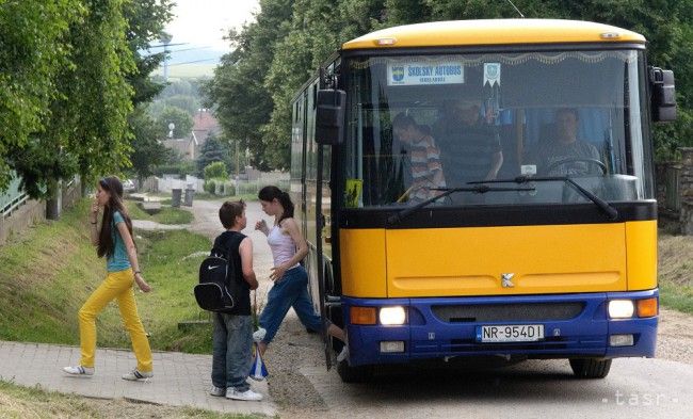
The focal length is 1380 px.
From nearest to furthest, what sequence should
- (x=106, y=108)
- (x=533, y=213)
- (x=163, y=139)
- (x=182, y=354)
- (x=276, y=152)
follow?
1. (x=533, y=213)
2. (x=182, y=354)
3. (x=106, y=108)
4. (x=163, y=139)
5. (x=276, y=152)

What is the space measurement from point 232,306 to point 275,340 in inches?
224

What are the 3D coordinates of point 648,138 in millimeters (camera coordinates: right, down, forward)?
(2345, -554, 10719)

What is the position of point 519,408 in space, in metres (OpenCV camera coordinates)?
(1.32, 1.52, 10.55)

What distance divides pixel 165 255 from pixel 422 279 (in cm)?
2510

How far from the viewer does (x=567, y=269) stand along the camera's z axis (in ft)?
34.5

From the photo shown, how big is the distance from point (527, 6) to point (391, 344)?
20.8 metres

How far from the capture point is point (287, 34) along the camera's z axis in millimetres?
64188

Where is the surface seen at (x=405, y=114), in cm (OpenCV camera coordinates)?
(45, -73, 1060)

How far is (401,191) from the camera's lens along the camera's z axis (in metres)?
10.5

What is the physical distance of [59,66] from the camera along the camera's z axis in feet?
54.9

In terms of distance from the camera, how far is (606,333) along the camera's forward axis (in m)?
10.5

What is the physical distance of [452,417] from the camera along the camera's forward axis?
10219 millimetres

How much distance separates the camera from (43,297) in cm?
2038

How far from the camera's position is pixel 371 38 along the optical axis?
10672 mm

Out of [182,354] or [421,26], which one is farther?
[182,354]

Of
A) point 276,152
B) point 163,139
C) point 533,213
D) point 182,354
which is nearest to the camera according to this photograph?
point 533,213

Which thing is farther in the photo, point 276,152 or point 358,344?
point 276,152

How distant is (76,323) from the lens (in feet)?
64.4

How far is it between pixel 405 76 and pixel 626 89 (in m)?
1.72

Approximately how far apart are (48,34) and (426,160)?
18.4ft

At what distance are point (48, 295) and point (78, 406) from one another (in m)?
11.6

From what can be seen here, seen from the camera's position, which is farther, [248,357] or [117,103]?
[117,103]
